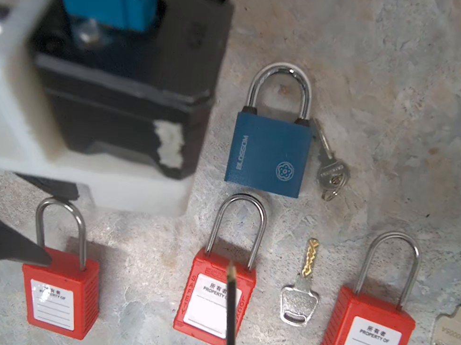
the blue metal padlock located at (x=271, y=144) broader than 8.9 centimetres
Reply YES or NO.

NO

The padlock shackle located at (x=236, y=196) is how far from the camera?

The camera is 18.8 centimetres from the padlock shackle located at (x=236, y=196).

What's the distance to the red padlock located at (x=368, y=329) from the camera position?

Roughly 18.0 centimetres.

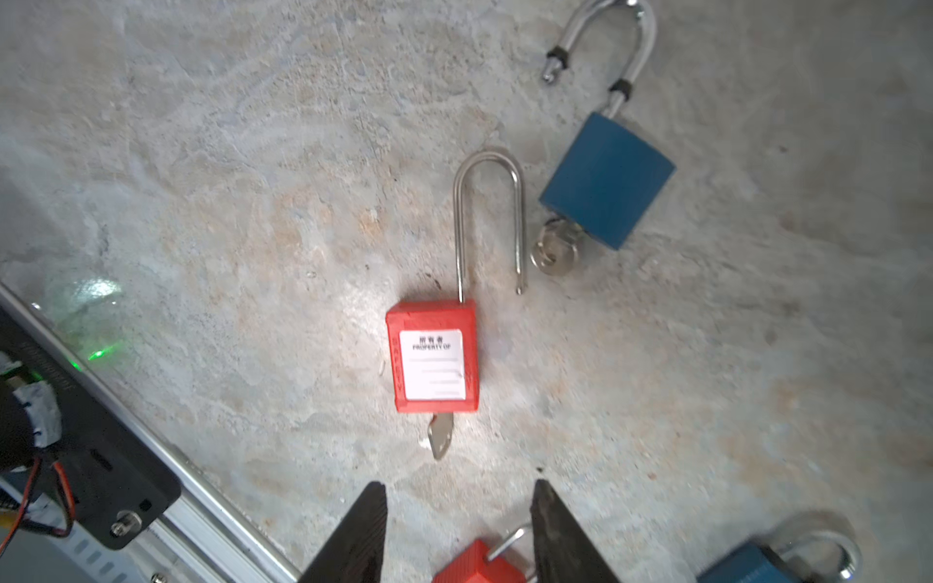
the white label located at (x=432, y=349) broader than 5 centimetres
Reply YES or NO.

NO

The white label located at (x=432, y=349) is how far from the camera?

The camera is 14.3 centimetres from the white label located at (x=432, y=349).

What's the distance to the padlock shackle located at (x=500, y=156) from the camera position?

Roughly 13.3 centimetres.

